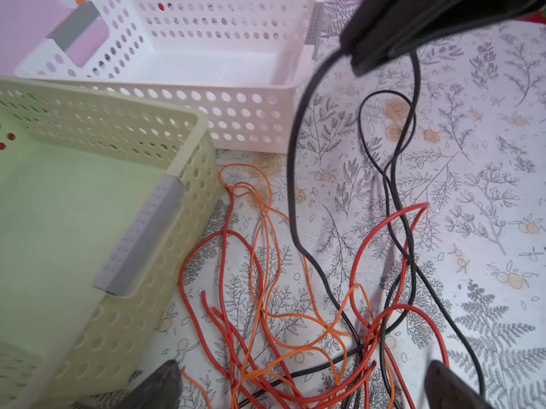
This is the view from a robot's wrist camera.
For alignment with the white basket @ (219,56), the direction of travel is left.
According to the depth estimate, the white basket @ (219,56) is 38 cm from the camera.
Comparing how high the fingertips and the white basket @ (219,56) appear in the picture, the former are lower.
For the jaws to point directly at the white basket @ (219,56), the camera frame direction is up.
